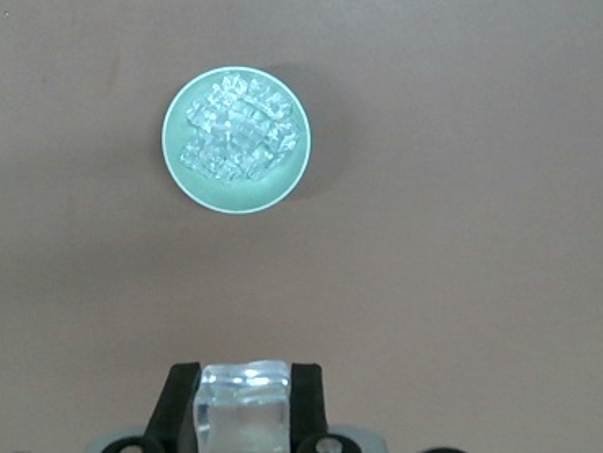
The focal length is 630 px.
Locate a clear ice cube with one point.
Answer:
(245, 427)

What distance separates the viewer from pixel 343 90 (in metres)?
0.598

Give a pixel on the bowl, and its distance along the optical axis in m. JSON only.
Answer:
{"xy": [239, 200], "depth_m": 0.593}

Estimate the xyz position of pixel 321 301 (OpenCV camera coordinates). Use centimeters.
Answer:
(1.9, 7.6, 66.0)

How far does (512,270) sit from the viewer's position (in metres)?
0.648

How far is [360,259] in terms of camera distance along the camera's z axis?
64.6 cm

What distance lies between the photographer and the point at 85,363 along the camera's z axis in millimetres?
686

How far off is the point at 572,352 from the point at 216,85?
1.489 feet

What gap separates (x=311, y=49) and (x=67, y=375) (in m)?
0.430

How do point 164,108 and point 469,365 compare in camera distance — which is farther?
point 469,365

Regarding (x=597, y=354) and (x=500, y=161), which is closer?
(x=500, y=161)

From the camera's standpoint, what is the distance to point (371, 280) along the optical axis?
2.141 ft

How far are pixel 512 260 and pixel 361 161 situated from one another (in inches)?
7.22

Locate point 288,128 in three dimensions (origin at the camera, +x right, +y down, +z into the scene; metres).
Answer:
(-0.013, -0.091, 0.578)

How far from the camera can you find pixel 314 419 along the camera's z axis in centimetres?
13.4

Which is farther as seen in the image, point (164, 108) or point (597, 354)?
point (597, 354)

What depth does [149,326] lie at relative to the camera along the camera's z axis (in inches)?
26.45

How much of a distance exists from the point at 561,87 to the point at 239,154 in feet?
1.023

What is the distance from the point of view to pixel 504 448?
2.323 ft
